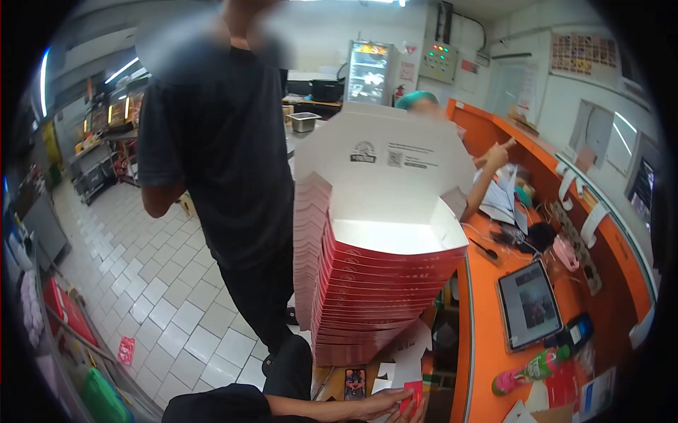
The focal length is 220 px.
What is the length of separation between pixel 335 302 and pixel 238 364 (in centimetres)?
102.8

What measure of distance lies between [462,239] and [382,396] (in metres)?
0.346

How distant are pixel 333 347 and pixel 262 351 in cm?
60.3

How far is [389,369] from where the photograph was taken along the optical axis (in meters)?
0.533

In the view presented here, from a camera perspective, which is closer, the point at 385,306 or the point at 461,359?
the point at 385,306

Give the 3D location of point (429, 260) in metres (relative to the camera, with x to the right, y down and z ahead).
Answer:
(0.114, 0.051, 0.243)

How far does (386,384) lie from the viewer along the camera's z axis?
0.499 meters

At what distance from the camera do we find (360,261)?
0.789 feet

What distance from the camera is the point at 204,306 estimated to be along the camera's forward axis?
3.587 ft

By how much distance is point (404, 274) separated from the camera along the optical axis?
260 millimetres

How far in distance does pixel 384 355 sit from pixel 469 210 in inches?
23.81

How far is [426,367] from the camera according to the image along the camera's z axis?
820 millimetres

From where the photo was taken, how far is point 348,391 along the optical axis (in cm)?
55.5

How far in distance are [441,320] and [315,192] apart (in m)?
1.140

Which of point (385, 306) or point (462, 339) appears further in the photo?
point (462, 339)

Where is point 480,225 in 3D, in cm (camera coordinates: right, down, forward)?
(57.3, 3.0, 72.4)

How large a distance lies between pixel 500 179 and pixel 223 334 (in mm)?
1893

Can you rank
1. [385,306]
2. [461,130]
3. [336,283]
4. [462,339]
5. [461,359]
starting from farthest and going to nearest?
[461,130]
[462,339]
[461,359]
[385,306]
[336,283]

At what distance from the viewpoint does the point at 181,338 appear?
889 mm

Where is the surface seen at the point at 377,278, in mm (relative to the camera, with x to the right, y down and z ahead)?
(53, 76, 264)

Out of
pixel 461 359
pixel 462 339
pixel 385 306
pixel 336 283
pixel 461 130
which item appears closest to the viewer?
pixel 336 283

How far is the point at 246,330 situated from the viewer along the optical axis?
105.3cm
